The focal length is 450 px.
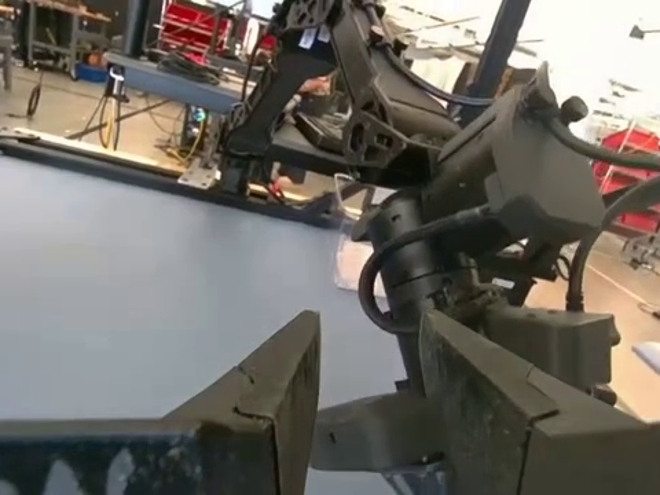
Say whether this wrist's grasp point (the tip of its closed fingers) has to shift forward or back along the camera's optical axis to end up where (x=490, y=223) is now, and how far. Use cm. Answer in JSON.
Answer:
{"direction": "forward", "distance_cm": 9.9}

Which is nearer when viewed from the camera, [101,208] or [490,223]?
[490,223]

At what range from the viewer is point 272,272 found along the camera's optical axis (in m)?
0.557

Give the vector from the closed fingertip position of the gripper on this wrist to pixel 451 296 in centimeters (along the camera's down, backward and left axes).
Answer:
(0.5, -12.3, -5.3)

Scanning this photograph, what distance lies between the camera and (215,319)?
42.4cm

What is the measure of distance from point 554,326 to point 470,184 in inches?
3.00

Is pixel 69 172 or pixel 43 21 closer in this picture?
pixel 69 172

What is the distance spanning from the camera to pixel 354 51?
1.108ft

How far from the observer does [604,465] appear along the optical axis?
45 millimetres

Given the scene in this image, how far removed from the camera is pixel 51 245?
46.9 cm

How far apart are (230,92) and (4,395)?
88.7 cm

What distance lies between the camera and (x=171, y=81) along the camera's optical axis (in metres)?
1.058

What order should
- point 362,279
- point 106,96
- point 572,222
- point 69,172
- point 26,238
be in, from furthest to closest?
point 106,96, point 69,172, point 26,238, point 362,279, point 572,222

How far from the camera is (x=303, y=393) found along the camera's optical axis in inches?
3.04

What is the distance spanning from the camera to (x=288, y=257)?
2.010 ft

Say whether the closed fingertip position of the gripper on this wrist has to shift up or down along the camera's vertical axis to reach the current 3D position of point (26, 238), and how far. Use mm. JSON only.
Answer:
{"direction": "up", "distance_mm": 30}

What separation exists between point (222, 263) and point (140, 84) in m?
0.756

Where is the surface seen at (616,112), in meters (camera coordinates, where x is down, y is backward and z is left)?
(-1.248, -4.069, -2.641)

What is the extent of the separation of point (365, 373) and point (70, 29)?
5866mm

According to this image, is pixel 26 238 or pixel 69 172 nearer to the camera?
pixel 26 238

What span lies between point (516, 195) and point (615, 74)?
4.731 m

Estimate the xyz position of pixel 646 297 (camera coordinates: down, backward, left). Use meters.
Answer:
(0.495, -4.335, -3.125)

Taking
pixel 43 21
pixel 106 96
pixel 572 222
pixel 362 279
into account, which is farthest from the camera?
pixel 43 21

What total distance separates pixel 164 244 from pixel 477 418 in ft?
1.728

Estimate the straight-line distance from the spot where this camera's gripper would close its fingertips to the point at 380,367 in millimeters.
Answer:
333

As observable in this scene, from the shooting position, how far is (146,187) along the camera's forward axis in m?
0.714

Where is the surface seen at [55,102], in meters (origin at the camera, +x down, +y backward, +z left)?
(-1.512, -4.623, 2.860)
